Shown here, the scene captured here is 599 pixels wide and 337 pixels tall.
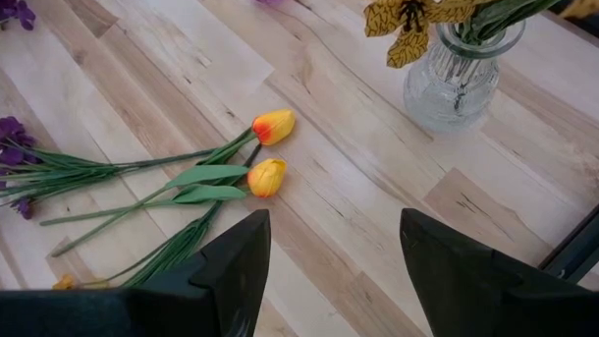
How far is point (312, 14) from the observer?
372mm

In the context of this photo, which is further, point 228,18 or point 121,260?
point 228,18

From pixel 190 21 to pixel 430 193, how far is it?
0.358 metres

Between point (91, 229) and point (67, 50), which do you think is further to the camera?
point (67, 50)

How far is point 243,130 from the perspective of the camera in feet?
1.179

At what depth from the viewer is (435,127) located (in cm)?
29.2

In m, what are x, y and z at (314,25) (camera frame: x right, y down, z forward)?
(0.018, -0.166, 0.368)

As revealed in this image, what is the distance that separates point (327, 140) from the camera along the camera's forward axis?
33.4 centimetres

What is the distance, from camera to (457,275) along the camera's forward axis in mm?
72

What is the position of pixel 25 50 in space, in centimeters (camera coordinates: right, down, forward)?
(-40.0, -17.2, 46.9)

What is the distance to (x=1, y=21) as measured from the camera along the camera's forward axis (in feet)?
1.599

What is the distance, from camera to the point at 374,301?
29.0cm

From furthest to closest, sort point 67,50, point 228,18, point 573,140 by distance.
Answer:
point 67,50
point 228,18
point 573,140

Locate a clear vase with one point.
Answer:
(458,82)

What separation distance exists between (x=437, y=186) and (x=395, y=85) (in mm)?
112

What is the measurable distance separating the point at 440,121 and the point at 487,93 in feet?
0.140

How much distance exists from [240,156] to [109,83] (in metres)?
0.219

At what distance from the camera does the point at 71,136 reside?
0.414 m
